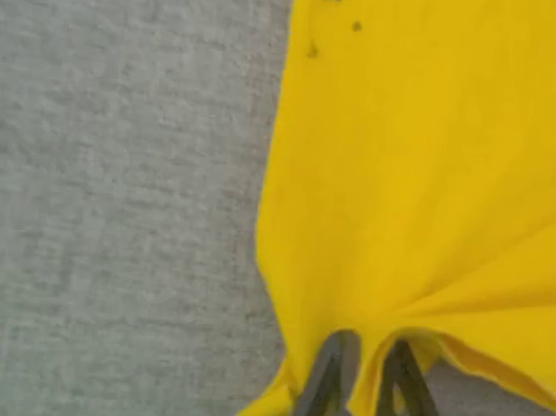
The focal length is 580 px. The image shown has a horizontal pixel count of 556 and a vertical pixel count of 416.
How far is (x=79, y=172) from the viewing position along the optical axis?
4.13 inches

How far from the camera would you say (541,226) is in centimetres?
11.8

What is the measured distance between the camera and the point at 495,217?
0.114 metres

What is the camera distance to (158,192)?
0.350 feet

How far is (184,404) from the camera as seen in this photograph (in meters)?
0.095

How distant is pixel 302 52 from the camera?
0.404ft

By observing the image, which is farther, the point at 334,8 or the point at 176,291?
the point at 334,8

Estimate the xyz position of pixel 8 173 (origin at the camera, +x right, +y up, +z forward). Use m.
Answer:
(-0.042, 0.005, 0.102)

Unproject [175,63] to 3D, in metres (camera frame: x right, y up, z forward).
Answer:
(-0.019, 0.027, 0.118)

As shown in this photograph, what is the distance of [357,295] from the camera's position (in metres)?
0.100

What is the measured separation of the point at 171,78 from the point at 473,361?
76mm

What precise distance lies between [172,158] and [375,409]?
0.058 metres

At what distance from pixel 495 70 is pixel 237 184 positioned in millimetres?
67

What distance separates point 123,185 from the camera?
0.347 ft

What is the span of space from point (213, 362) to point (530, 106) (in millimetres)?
90

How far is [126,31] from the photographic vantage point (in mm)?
119

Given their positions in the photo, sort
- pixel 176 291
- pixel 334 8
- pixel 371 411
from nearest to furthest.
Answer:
1. pixel 371 411
2. pixel 176 291
3. pixel 334 8

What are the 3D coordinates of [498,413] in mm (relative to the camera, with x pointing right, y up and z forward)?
(43, -40, 107)

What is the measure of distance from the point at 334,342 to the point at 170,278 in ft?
0.097

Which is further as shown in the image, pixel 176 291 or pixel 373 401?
pixel 176 291

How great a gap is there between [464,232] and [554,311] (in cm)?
2.5

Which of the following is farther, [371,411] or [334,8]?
[334,8]

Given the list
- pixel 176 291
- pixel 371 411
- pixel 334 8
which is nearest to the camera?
pixel 371 411
